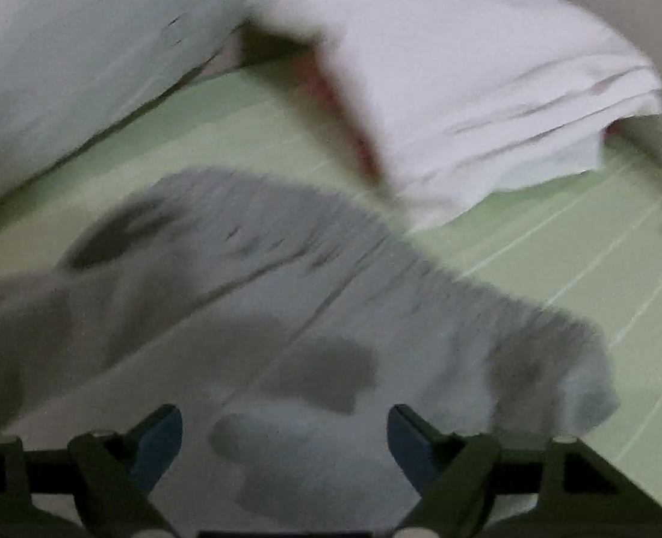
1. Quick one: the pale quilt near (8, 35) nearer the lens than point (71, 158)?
yep
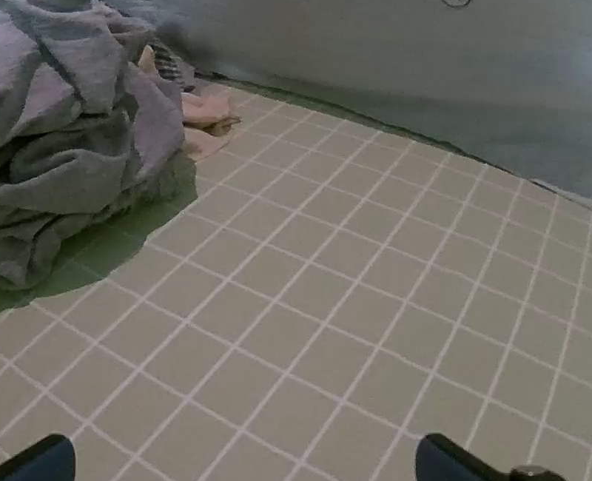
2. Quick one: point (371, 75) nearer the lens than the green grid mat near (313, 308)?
nope
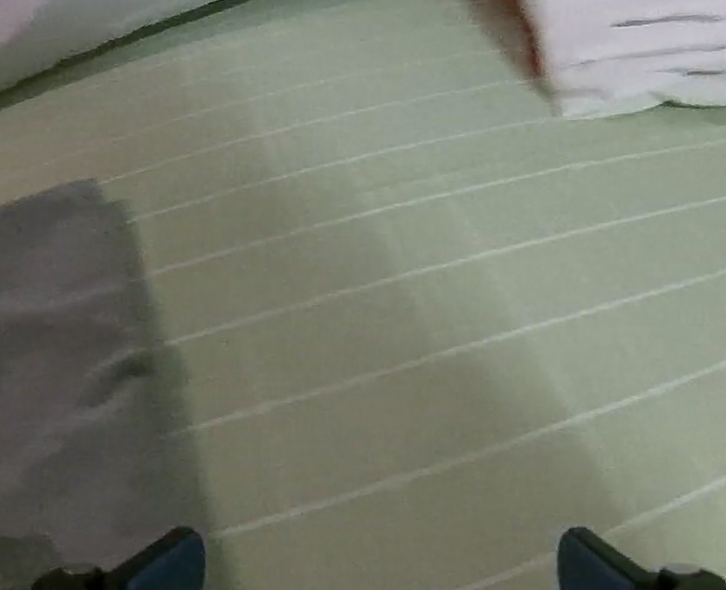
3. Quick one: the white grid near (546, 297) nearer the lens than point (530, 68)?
yep
